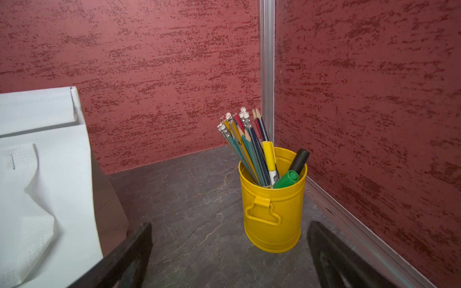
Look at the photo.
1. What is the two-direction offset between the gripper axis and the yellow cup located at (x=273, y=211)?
The sideways and vertical offset from the gripper's axis to the yellow cup located at (x=273, y=211) is 5.6 cm right and 7.6 cm down.
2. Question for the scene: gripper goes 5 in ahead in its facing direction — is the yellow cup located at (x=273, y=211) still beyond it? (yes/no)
no
